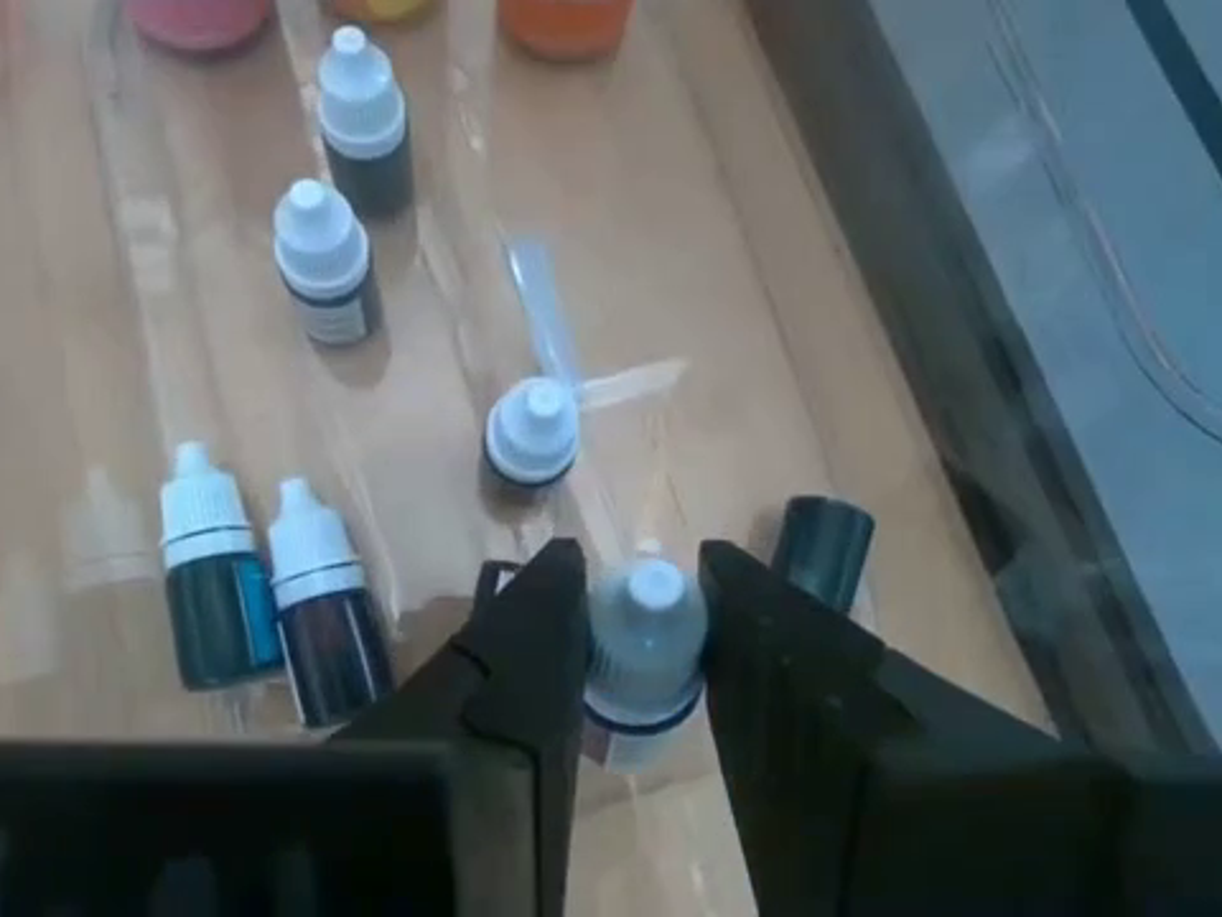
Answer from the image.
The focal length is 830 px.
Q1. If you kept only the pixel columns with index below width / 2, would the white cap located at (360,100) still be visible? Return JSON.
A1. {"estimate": "yes"}

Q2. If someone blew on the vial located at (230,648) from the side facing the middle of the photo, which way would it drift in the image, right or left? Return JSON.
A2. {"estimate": "left"}

